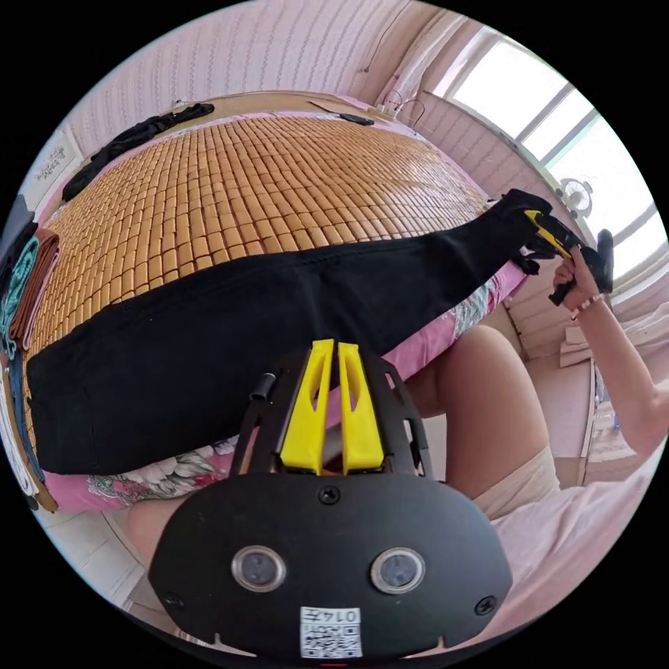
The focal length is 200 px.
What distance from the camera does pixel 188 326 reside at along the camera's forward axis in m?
0.213

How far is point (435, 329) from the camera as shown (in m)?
0.345

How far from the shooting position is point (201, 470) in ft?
0.628

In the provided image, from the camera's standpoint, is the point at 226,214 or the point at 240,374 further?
the point at 226,214

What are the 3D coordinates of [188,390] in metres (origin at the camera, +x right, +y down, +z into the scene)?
(-0.174, 0.058, 0.188)

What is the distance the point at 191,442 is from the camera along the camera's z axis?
0.599 ft

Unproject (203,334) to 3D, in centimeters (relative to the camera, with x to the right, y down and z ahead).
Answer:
(-17.0, -0.9, 21.6)

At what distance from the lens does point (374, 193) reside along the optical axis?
403 millimetres

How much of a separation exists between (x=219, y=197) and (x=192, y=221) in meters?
0.083

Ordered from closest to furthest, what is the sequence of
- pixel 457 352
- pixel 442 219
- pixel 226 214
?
pixel 226 214
pixel 457 352
pixel 442 219

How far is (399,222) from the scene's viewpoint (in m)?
0.389

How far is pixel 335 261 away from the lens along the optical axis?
30.0 cm

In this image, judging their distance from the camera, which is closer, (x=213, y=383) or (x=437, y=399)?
(x=213, y=383)

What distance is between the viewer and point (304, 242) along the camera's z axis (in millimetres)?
306

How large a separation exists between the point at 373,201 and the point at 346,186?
0.253ft

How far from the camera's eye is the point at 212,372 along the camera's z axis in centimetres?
20.6

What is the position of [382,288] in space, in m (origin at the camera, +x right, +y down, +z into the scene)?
(0.077, -0.085, 0.310)

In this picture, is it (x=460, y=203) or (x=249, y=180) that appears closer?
(x=249, y=180)

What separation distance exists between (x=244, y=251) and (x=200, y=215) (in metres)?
0.145

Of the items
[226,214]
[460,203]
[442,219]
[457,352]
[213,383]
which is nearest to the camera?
[213,383]

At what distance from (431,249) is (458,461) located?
42.3 cm

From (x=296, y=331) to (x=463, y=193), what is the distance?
3.244ft

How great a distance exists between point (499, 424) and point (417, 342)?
20.7cm
